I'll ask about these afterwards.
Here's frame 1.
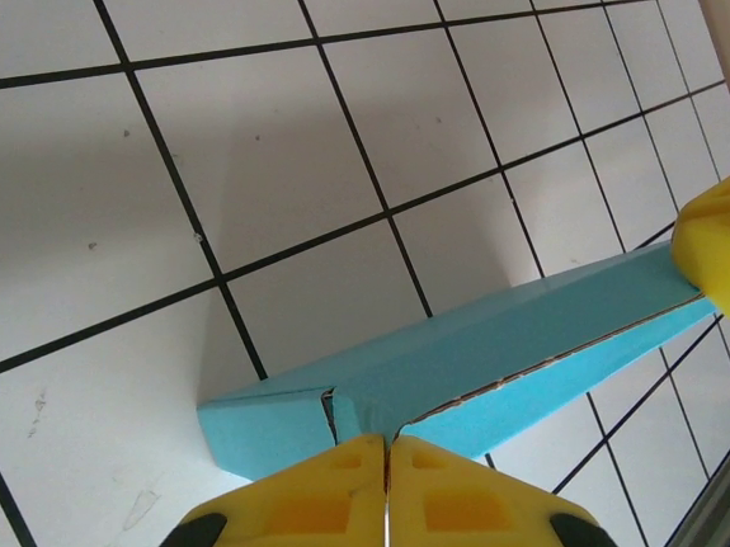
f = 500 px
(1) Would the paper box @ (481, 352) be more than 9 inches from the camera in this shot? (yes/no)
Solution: No
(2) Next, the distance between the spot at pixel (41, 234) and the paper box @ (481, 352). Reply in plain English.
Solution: In the real scene, the spot at pixel (41, 234) and the paper box @ (481, 352) are separated by 6.8 inches, point to point.
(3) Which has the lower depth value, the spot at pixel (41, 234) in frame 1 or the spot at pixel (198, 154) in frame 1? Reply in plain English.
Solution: For the spot at pixel (41, 234) in frame 1 versus the spot at pixel (198, 154) in frame 1, closer to the camera is the spot at pixel (41, 234) in frame 1.
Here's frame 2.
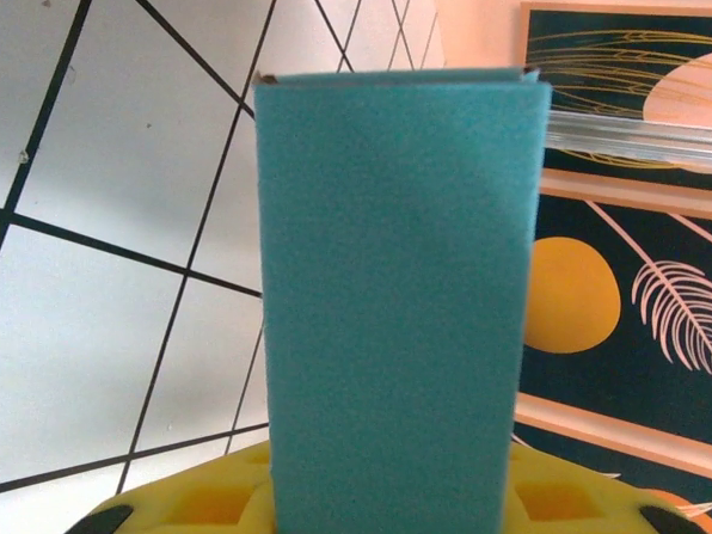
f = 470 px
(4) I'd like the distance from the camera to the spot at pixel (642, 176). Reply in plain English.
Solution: Looking through the camera, the spot at pixel (642, 176) is about 28.0 inches away.
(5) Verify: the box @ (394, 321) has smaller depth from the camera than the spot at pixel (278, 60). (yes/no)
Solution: Yes
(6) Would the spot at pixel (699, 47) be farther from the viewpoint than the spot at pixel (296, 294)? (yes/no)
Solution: Yes
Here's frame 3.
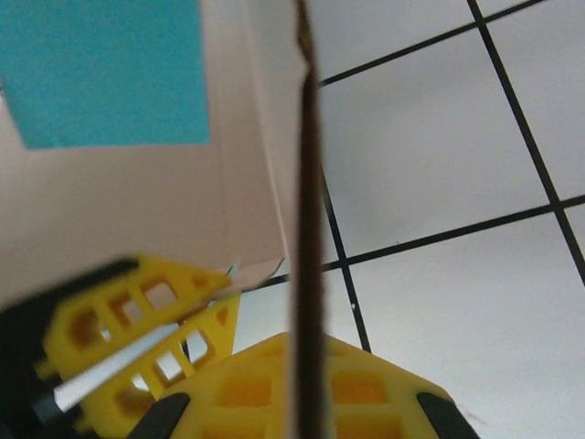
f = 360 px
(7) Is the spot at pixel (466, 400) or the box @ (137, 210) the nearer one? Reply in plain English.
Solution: Comparing how far the spot at pixel (466, 400) and the box @ (137, 210) are from the camera, the nearer is the spot at pixel (466, 400).
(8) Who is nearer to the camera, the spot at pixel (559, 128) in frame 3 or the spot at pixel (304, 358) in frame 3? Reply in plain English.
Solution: Between the spot at pixel (559, 128) in frame 3 and the spot at pixel (304, 358) in frame 3, the lens is nearest to the spot at pixel (304, 358) in frame 3.
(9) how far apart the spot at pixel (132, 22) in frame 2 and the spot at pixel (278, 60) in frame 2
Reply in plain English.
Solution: The spot at pixel (132, 22) in frame 2 and the spot at pixel (278, 60) in frame 2 sit about 4.5 inches from each other.
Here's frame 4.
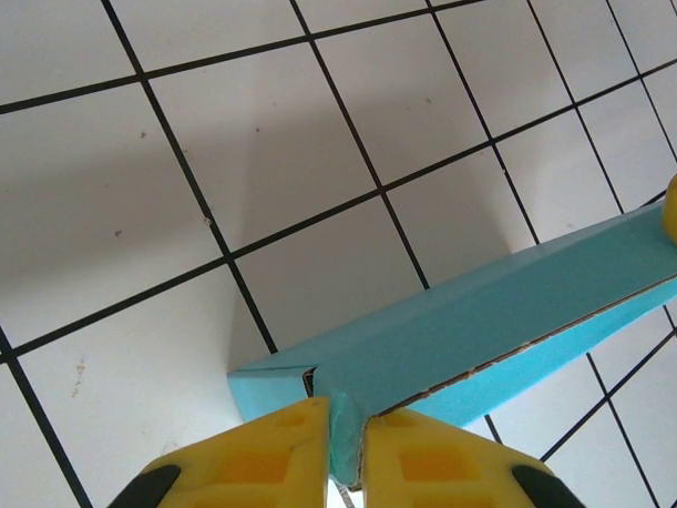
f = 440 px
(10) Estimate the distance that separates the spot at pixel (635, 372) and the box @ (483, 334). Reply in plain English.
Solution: The distance of the spot at pixel (635, 372) from the box @ (483, 334) is about 12.0 inches.
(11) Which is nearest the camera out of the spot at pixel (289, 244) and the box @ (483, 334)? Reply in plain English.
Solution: Weighing the spot at pixel (289, 244) against the box @ (483, 334) for camera distance, the nearer is the box @ (483, 334).
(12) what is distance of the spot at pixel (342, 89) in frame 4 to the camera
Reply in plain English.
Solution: Seen from the camera, the spot at pixel (342, 89) in frame 4 lies at a depth of 10.4 inches.
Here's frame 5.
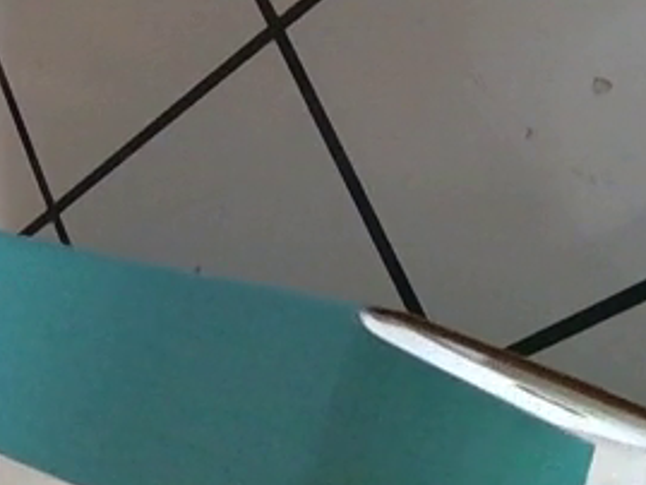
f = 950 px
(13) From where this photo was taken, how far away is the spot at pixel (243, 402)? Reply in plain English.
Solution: The range from the camera to the spot at pixel (243, 402) is 4.6 inches.
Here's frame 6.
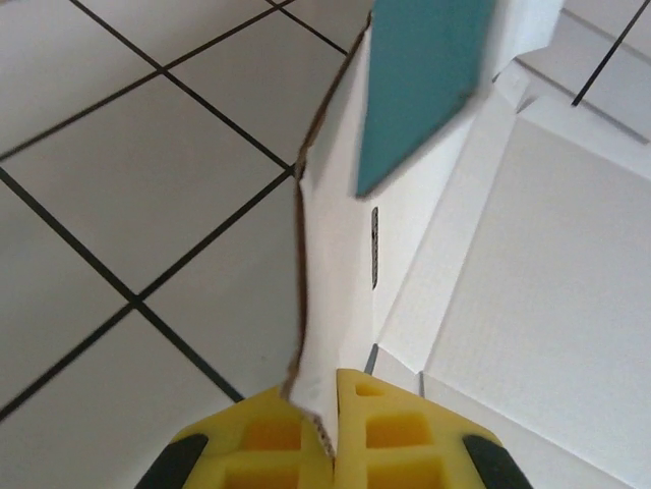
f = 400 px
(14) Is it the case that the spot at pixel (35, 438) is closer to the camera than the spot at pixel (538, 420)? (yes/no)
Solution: Yes
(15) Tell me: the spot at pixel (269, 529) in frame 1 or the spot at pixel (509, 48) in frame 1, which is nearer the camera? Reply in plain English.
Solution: Comparing the spot at pixel (269, 529) in frame 1 with the spot at pixel (509, 48) in frame 1, the nearer to the camera is the spot at pixel (269, 529) in frame 1.
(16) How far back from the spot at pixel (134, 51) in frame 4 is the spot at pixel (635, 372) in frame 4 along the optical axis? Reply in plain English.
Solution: Along the optical axis, the spot at pixel (635, 372) in frame 4 lies beyond the spot at pixel (134, 51) in frame 4 by 4.3 inches.
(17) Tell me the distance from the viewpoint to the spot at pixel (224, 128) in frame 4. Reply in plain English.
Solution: In camera coordinates, the spot at pixel (224, 128) in frame 4 has a depth of 9.1 inches.
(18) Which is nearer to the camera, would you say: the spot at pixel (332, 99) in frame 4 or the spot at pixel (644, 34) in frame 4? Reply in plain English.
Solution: Weighing the spot at pixel (332, 99) in frame 4 against the spot at pixel (644, 34) in frame 4 for camera distance, the nearer is the spot at pixel (332, 99) in frame 4.
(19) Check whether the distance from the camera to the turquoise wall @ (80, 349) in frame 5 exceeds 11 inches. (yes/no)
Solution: No
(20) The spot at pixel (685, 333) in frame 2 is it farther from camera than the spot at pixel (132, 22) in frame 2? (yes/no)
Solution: Yes
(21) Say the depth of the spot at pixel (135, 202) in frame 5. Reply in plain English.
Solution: The picture puts the spot at pixel (135, 202) in frame 5 at a depth of 10.9 inches.
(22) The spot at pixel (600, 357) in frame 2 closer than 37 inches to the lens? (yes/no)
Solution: Yes
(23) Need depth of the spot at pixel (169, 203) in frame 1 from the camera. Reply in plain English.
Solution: The estimated depth of the spot at pixel (169, 203) in frame 1 from the camera is 8.6 inches.
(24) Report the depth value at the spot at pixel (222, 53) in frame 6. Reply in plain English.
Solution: The spot at pixel (222, 53) in frame 6 appears at a camera distance of 9.7 inches.
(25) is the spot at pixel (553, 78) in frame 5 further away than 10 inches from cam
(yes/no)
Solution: No
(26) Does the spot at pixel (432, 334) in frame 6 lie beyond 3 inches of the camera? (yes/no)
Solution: Yes
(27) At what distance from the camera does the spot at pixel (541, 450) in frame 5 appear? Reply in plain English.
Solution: Looking through the camera, the spot at pixel (541, 450) in frame 5 is about 4.5 inches away.
